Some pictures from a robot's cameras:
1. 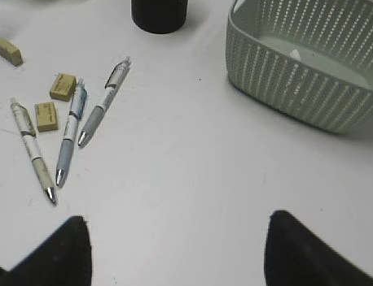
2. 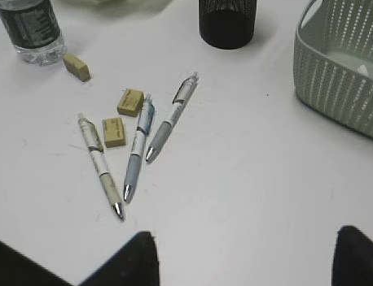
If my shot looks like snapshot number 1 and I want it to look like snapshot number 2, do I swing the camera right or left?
Left.
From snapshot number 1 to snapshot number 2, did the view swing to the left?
Yes.
